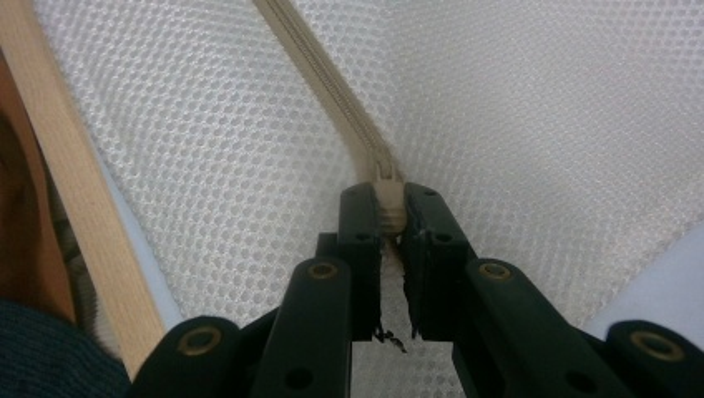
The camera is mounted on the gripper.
closest between pixel (x=196, y=140) and pixel (x=558, y=125)	pixel (x=196, y=140)
depth difference (pixel (x=563, y=216) farther than pixel (x=171, y=320))	2.2 centimeters
depth to pixel (x=195, y=53)	13.6 centimeters
